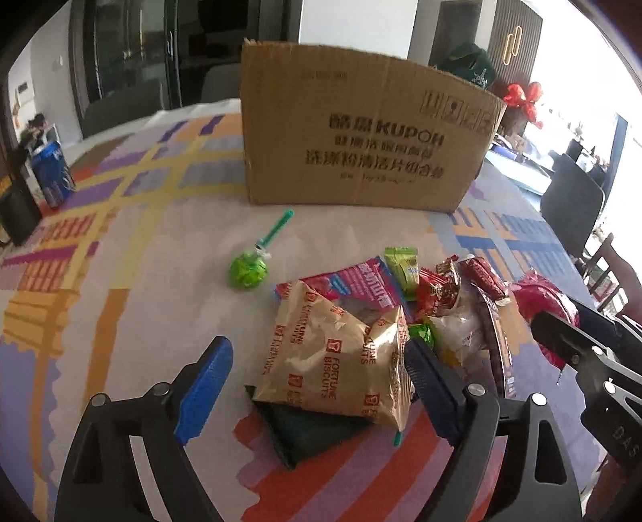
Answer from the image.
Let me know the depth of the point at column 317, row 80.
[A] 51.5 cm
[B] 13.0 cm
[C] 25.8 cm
B

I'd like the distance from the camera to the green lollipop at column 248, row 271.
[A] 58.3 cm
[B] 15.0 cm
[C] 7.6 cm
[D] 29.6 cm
B

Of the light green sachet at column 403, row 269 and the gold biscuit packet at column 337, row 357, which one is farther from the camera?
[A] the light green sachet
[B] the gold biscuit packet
A

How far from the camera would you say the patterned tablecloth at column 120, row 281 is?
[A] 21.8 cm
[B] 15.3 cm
B

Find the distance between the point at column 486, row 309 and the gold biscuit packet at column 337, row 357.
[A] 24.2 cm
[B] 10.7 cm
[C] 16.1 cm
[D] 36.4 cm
B

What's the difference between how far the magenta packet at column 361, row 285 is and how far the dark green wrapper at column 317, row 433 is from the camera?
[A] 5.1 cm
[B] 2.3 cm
A

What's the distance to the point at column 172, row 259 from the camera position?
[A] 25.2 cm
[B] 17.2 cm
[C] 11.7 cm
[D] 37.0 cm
B

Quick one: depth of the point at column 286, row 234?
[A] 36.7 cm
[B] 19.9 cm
B

